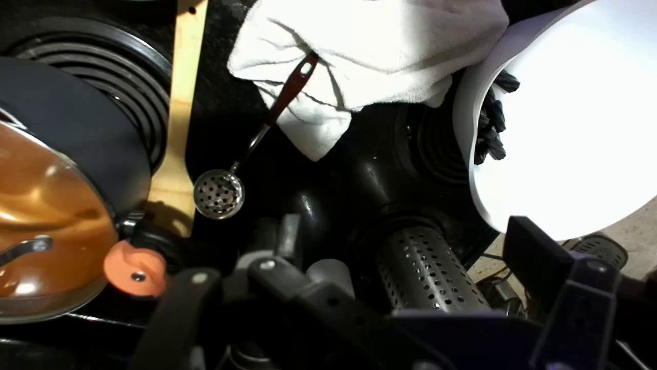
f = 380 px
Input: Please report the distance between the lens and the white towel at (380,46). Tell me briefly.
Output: The distance from the camera to the white towel at (380,46) is 387 mm.
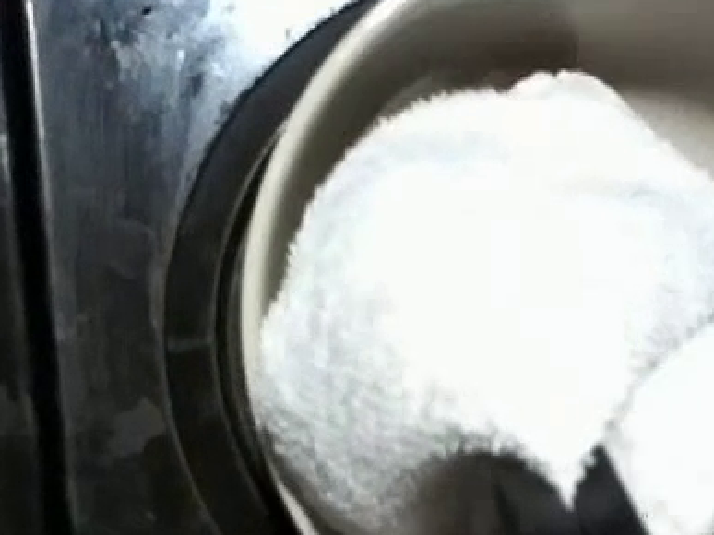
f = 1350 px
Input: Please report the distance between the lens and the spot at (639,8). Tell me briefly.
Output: The distance from the camera to the spot at (639,8) is 286 mm.
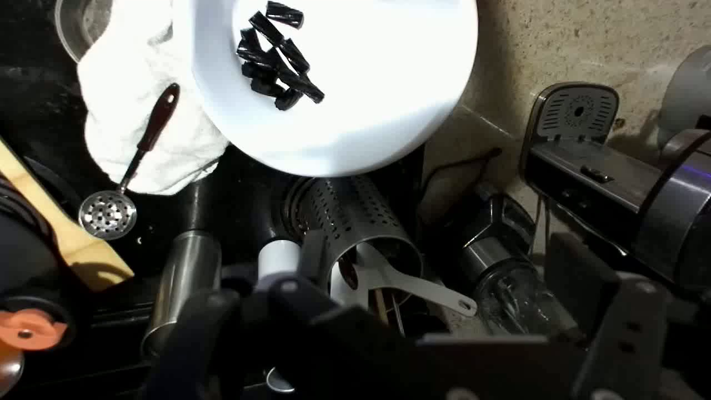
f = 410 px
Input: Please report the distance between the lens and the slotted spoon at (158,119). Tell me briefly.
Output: The distance from the camera to the slotted spoon at (158,119) is 464 mm.
